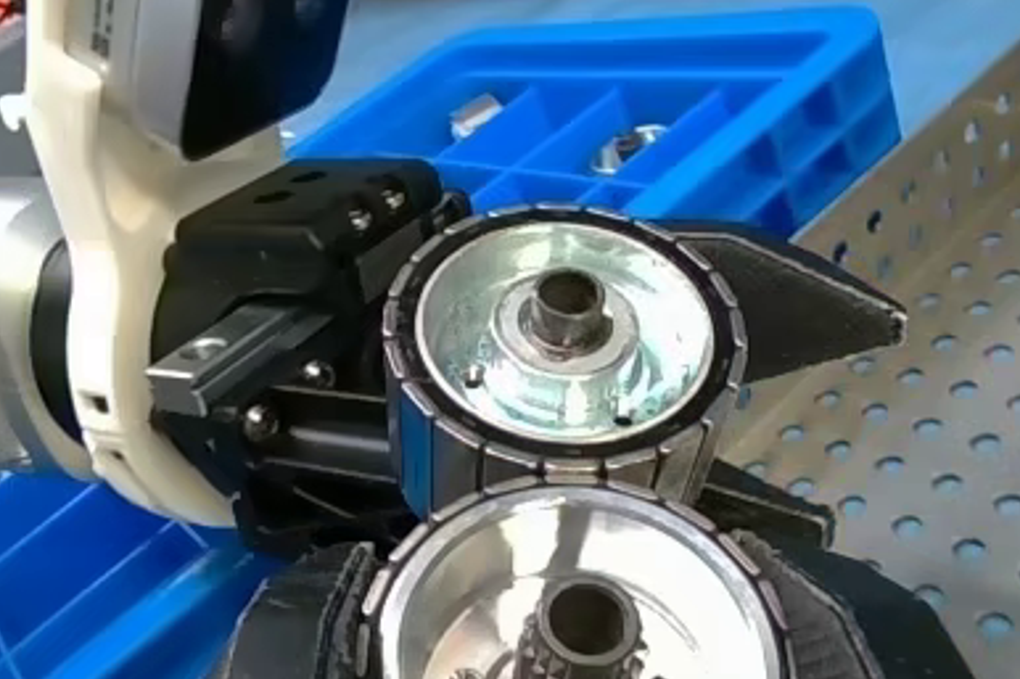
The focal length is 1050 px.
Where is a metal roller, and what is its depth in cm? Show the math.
Position in the image: (564, 342)
Endpoints: (387, 365), (744, 347)
Span in the image = √((744 − 387)² + (365 − 347)²) = 357 px
Physical span ≈ 3.9 cm
Distance = focal length × physical span / span in the image = 1050 × 3.9 / 357 = 11.5 cm
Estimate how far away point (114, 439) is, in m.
0.17
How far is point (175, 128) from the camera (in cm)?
14.5
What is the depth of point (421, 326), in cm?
11.6
